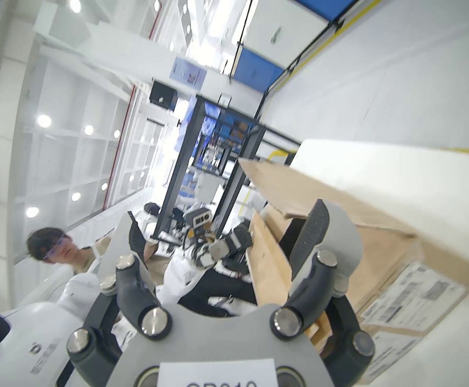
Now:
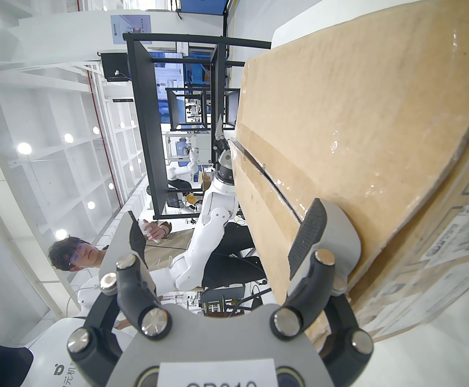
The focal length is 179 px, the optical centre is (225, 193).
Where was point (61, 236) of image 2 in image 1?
[31, 213]
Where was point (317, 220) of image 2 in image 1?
on the gripper
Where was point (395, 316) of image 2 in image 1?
hidden
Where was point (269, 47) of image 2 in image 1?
[295, 142]
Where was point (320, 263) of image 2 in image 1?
on the gripper
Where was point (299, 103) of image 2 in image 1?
hidden
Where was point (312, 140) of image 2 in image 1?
hidden
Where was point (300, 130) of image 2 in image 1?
hidden
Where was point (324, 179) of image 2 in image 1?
hidden
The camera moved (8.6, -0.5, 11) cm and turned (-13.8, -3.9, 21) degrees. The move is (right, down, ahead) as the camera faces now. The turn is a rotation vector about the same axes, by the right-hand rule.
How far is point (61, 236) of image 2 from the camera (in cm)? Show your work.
In image 1: (31, 213)
Lens distortion: too large to triangulate
Estimated depth ≈ 412.9 cm
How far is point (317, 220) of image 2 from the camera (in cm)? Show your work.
In image 1: it moves with the camera, so can't triangulate
Estimated depth ≈ 8.6 cm
